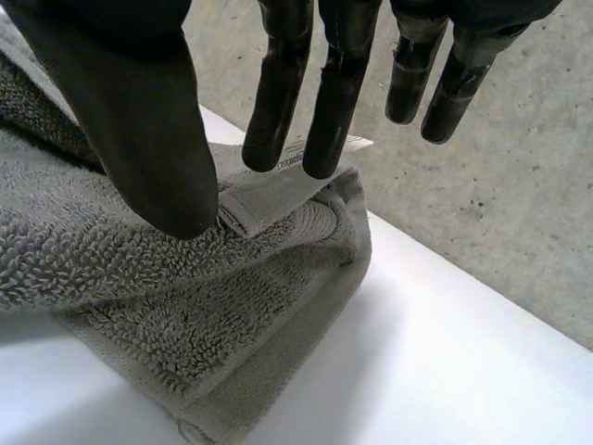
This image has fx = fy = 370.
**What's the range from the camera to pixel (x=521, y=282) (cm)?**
Depth: 41.3 cm.

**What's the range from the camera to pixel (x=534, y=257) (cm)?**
Depth: 40.6 cm.

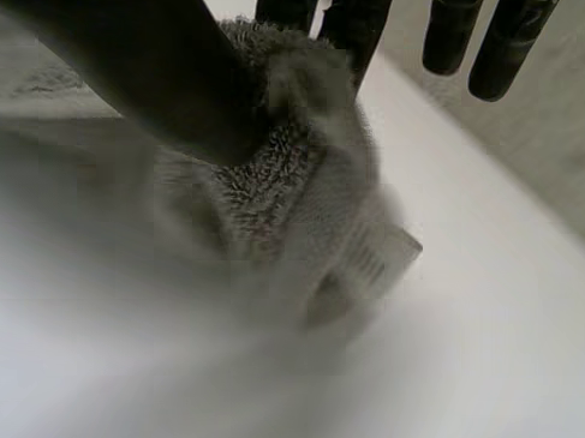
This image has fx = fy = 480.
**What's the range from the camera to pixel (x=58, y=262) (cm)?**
Depth: 26.1 cm.

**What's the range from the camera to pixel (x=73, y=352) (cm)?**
Depth: 23.6 cm.

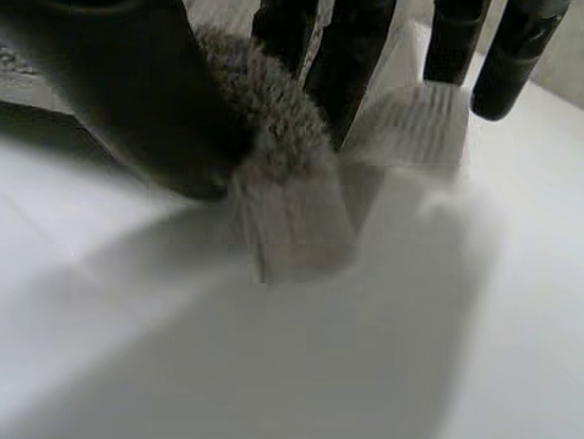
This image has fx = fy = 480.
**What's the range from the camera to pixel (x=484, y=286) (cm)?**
Depth: 23.9 cm.

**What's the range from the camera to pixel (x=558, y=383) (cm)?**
Depth: 21.4 cm.

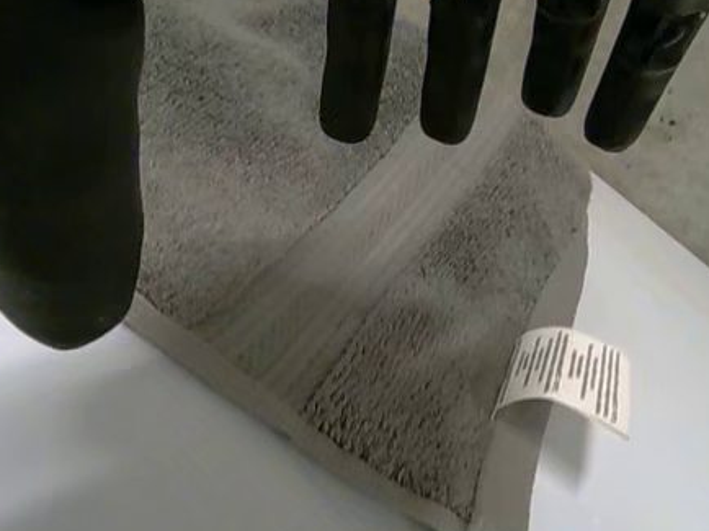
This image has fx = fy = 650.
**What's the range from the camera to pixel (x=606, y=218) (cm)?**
Depth: 53.7 cm.

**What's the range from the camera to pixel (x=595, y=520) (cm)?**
Depth: 27.1 cm.

